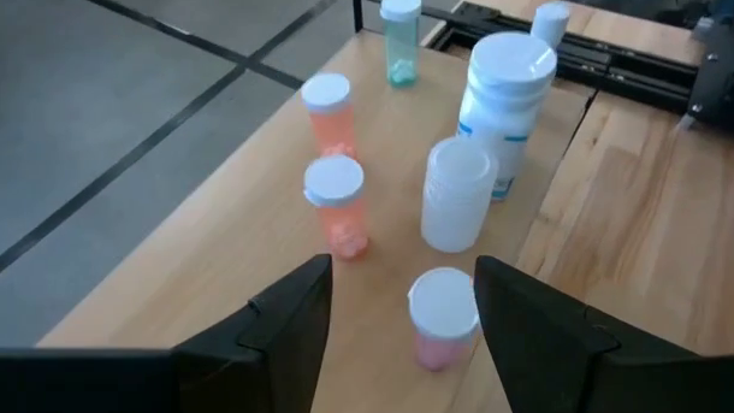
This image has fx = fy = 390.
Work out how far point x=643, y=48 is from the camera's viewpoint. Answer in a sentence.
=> Point x=643, y=48 sits 51.9 cm from the camera.
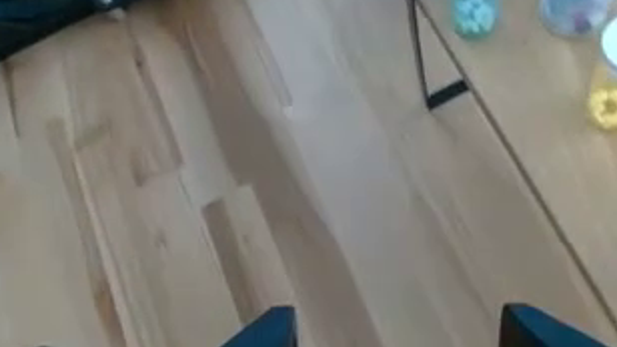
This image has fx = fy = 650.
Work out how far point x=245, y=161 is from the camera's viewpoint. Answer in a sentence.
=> Point x=245, y=161 sits 51.4 cm from the camera.
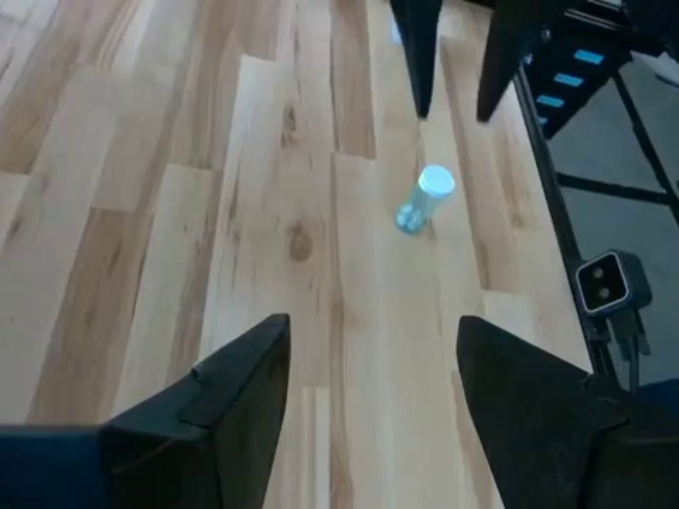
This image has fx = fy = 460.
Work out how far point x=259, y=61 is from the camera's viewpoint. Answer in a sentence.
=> Point x=259, y=61 sits 44.1 cm from the camera.
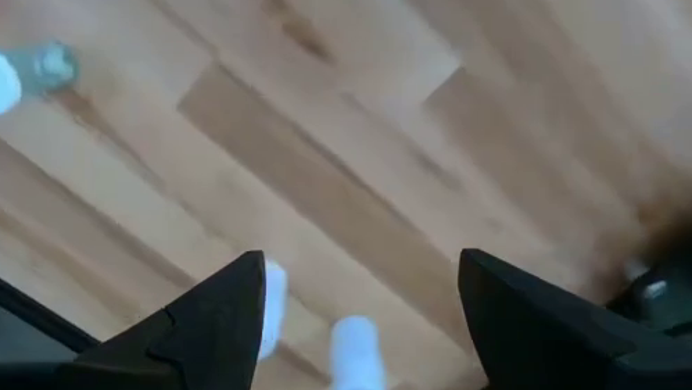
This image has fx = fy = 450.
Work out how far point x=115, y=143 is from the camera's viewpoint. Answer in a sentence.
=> Point x=115, y=143 sits 26.4 cm from the camera.
